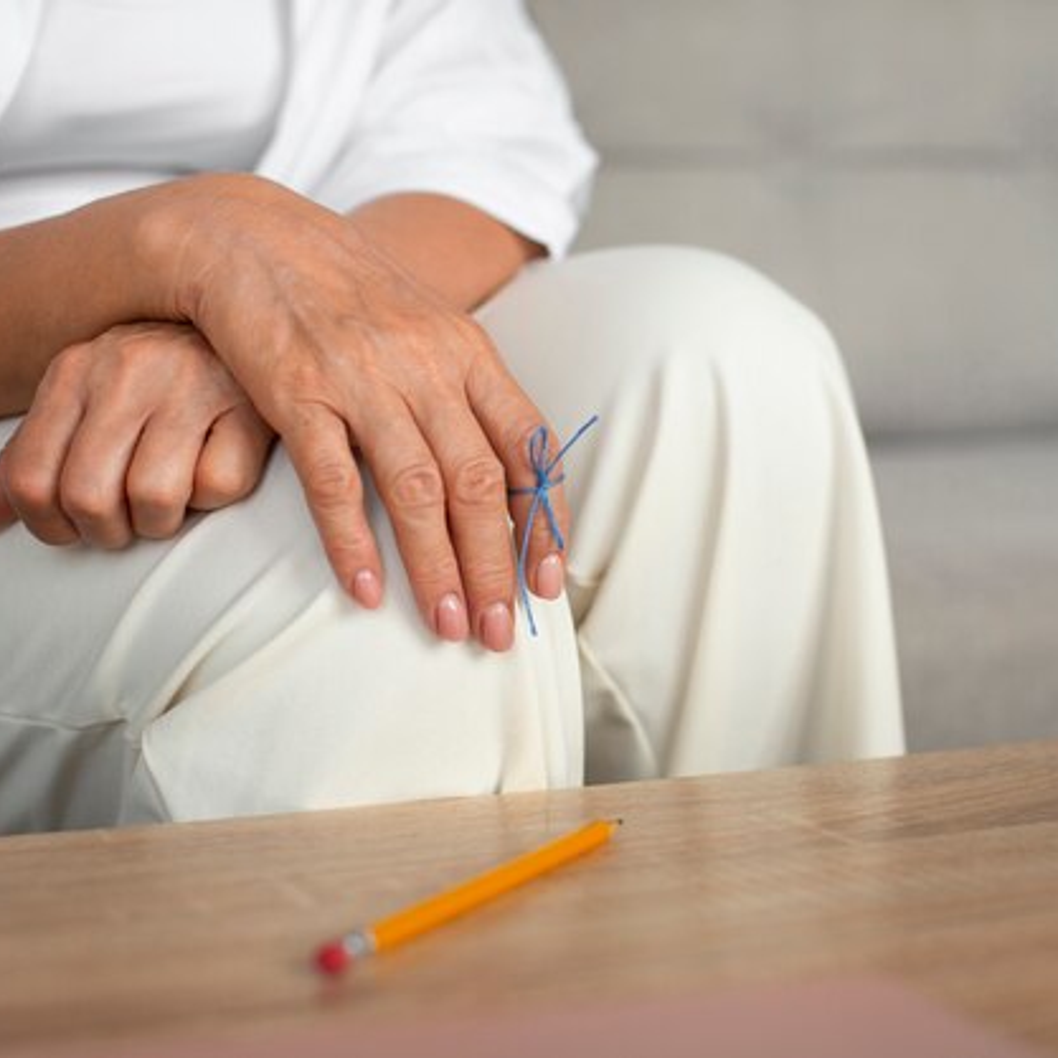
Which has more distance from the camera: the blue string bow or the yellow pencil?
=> The blue string bow
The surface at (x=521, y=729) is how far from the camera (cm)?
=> 83.6 cm
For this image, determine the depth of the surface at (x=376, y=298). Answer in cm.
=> 88.9 cm
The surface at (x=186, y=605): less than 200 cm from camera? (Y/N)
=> Y
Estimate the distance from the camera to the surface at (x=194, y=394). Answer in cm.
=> 88.0 cm
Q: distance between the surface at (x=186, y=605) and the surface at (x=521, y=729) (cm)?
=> 11.3 cm
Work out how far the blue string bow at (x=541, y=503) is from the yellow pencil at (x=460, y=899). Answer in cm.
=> 20.4 cm
